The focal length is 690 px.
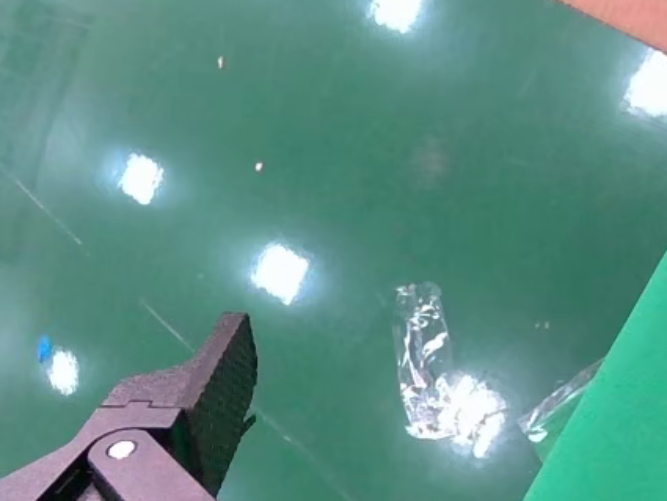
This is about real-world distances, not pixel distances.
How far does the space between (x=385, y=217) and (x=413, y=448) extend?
14.7 centimetres

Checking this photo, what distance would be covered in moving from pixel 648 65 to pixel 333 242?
22.7cm

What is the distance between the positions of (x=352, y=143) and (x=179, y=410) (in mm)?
375

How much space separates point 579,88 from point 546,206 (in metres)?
0.067

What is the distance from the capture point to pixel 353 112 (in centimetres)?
48.5

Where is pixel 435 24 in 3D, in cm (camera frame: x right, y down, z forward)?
(6.7, -14.6, 44.9)

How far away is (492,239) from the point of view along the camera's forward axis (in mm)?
380

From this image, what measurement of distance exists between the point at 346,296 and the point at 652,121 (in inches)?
8.51

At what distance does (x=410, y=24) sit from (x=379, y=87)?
0.046 m

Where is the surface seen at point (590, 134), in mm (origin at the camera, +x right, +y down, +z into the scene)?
(136, -62, 352)

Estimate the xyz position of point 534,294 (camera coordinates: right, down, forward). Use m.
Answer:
(0.107, 0.023, 0.354)

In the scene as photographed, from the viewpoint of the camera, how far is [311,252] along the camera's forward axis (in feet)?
1.583

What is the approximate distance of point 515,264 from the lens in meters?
0.366

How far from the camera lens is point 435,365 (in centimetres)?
38.9

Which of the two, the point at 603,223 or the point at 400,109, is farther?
the point at 400,109

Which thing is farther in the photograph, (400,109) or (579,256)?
(400,109)

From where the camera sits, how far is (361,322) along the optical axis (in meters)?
0.437

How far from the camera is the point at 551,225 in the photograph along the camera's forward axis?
0.356 metres

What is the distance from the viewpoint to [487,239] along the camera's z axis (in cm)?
38.3

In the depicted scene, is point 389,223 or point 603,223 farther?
point 389,223

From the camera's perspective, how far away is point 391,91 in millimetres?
463
